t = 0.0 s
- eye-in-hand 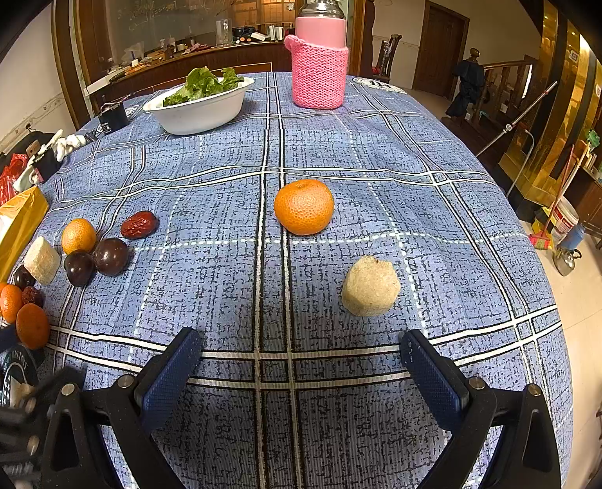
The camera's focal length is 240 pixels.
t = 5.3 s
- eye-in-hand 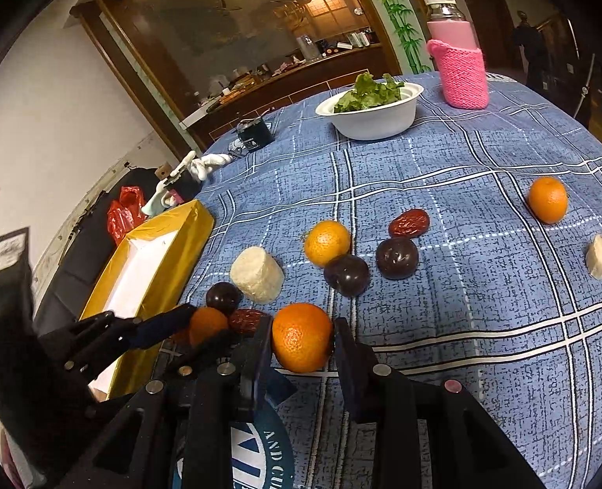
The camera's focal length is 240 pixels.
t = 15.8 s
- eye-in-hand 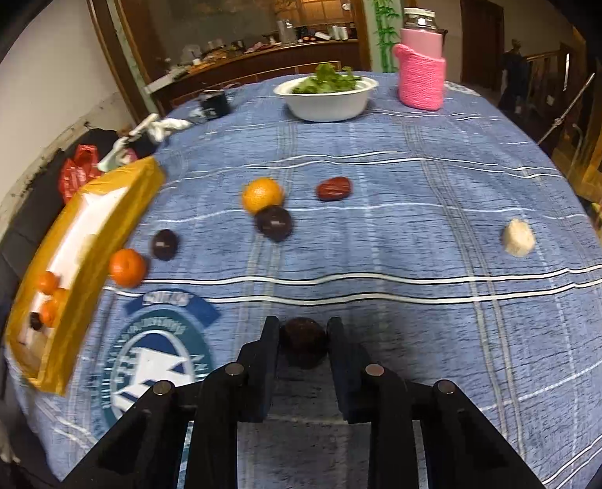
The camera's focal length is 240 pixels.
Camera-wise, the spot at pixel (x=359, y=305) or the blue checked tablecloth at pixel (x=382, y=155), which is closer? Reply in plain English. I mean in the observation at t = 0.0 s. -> The spot at pixel (x=359, y=305) is nearer.
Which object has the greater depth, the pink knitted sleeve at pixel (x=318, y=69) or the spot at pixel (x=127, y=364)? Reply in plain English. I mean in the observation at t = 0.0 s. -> The pink knitted sleeve at pixel (x=318, y=69).
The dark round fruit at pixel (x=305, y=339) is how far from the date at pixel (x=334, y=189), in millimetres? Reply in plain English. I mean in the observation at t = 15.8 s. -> Around 123 millimeters.
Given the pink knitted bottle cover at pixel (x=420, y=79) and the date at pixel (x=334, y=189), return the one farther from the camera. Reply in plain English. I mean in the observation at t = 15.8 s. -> It would be the pink knitted bottle cover.
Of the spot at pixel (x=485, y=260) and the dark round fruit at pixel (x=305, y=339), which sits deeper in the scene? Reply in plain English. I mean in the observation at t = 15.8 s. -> It's the spot at pixel (x=485, y=260).
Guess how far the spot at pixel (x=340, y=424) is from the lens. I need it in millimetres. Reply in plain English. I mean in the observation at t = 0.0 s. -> Around 79 millimeters.
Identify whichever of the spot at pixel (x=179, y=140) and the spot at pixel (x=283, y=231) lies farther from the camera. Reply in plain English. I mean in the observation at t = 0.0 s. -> Looks like the spot at pixel (x=179, y=140).
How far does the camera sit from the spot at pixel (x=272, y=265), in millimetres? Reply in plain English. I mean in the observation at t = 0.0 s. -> Somewhere near 132 millimeters.
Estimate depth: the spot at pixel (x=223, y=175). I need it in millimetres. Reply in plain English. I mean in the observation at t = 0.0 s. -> Estimated at 190 millimeters.
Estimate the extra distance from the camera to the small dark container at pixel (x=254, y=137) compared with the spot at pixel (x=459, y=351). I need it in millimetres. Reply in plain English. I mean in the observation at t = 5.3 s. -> 316 millimeters behind.
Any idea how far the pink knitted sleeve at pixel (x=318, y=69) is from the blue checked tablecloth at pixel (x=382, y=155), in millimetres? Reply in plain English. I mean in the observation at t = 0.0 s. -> It's about 154 millimeters.
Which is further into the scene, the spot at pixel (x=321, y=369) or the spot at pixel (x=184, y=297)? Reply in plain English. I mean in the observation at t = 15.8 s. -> The spot at pixel (x=184, y=297) is further.
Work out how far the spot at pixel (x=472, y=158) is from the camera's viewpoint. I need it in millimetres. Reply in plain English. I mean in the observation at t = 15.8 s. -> Roughly 211 millimeters.
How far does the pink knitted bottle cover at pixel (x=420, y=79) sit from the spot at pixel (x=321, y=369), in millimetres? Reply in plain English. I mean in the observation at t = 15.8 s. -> ~397 millimeters
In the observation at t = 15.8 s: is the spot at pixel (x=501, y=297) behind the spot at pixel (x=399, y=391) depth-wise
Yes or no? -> Yes
